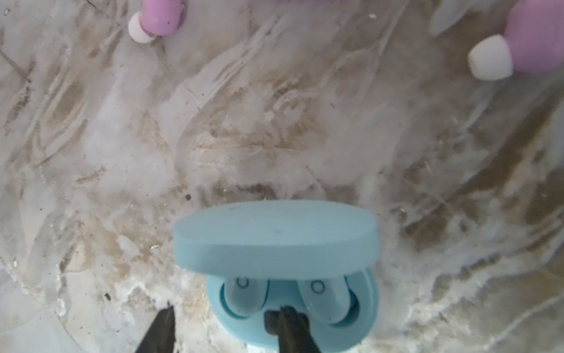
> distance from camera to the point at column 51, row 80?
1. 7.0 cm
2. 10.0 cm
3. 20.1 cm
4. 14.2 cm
4
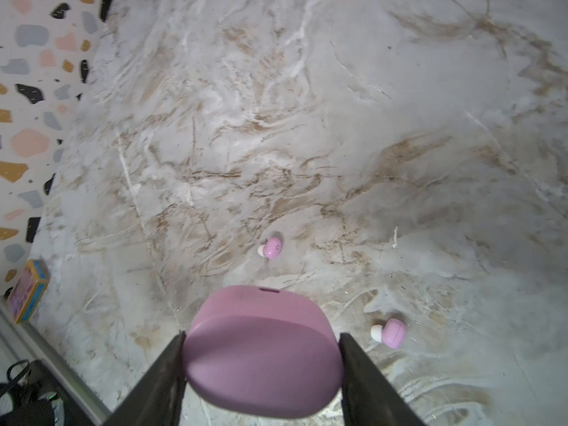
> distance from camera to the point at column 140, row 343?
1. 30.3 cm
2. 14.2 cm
1
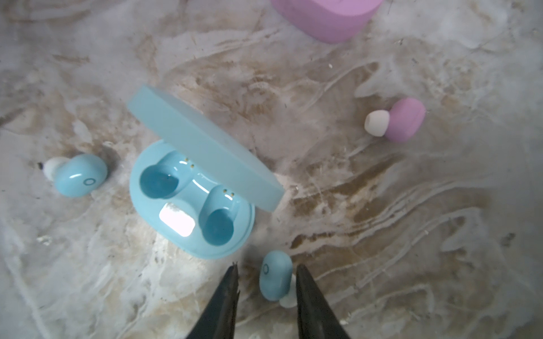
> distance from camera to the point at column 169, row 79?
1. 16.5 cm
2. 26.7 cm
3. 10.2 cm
3
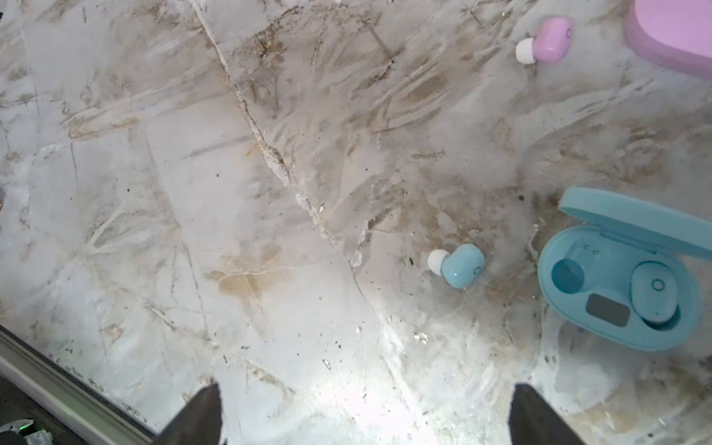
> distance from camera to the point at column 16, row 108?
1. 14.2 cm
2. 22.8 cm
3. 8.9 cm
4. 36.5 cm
4
